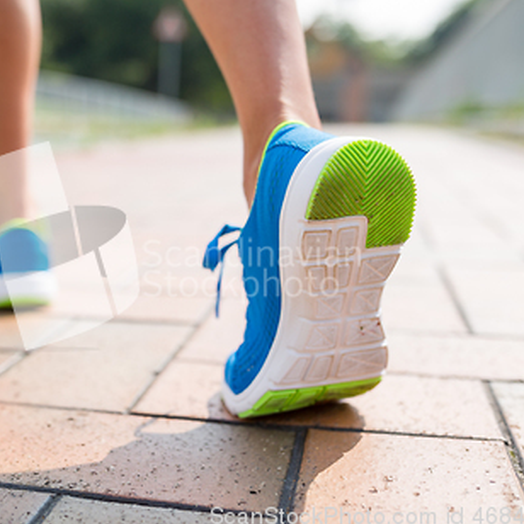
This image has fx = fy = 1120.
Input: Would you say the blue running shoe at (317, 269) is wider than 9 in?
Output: no
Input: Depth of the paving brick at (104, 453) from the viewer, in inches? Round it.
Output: I'd say 25 in.
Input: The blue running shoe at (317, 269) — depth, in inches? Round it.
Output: The camera is 25 in from the blue running shoe at (317, 269).
